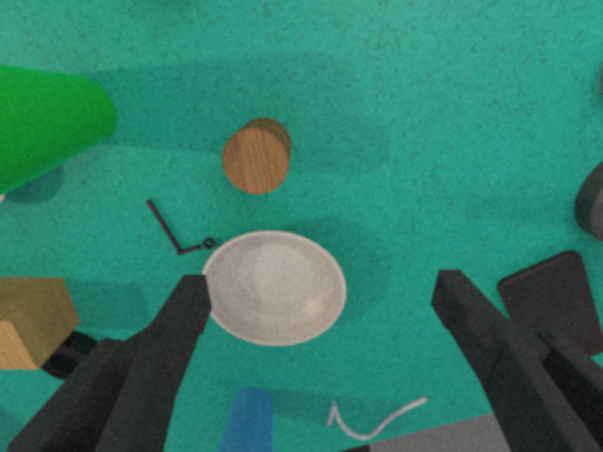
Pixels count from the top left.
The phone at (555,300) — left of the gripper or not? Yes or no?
No

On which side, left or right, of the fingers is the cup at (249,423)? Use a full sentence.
In the photo, the cup at (249,423) is found to the left of the gripper.

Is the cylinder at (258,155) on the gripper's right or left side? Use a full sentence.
Compared with the jaws, the cylinder at (258,155) is off to the left.

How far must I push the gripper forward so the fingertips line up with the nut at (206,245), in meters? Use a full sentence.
The nut at (206,245) lies ahead of the gripper tips, along the gripper axis, by 0.119 meters.

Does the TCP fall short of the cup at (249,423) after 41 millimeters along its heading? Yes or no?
Yes

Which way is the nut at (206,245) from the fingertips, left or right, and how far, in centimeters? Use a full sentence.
The side offset from the fingertips to the nut at (206,245) works out to 9.3 centimeters left.

